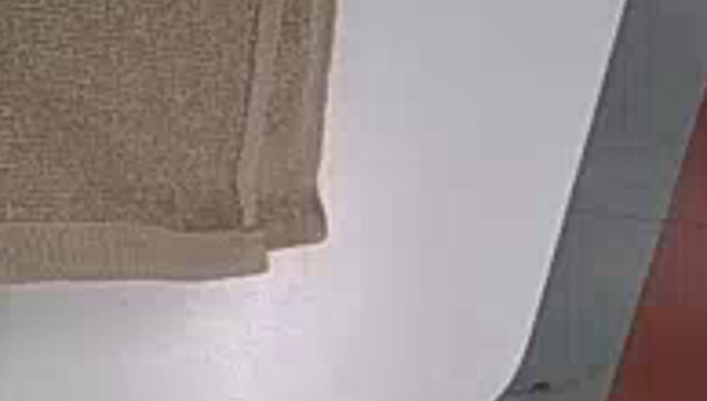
* **distance from camera to the spot at (384, 107):** 312 mm
* **closer to camera (the spot at (169, 315) vs the spot at (654, 260)):** The spot at (169, 315)
* **estimated 3D distance, the spot at (654, 260) to the spot at (311, 27):** 1941 mm
